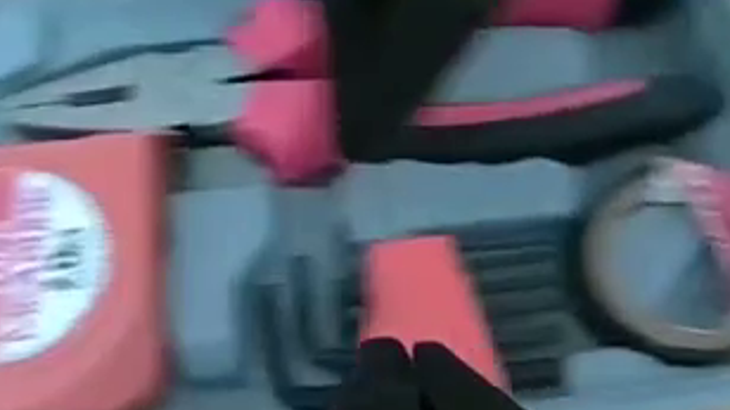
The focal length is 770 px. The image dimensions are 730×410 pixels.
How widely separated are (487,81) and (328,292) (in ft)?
0.232

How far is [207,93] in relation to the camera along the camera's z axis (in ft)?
0.592

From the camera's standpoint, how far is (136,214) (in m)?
0.159

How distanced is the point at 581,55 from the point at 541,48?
0.034 ft

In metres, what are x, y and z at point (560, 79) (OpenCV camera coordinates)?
(0.049, -0.031, 0.197)

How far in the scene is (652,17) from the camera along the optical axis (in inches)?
8.13

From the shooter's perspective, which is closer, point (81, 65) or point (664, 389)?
point (664, 389)

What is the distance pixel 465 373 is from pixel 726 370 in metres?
0.093

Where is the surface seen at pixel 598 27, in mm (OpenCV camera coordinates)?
(61, -46, 205)

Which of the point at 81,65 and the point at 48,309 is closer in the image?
the point at 48,309

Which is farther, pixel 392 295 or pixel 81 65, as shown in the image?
pixel 81 65

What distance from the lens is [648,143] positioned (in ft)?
0.602

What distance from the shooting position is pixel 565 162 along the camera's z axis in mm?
179

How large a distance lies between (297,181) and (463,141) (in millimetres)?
39

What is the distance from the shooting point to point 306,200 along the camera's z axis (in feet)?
0.564

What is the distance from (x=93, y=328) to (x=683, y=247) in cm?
12.6

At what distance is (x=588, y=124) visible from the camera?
7.07 inches

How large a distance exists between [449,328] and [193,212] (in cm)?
6.1

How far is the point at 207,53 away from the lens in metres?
0.187

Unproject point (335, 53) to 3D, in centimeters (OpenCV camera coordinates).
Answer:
(-0.5, -2.5, 12.9)

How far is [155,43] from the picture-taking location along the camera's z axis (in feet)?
0.623
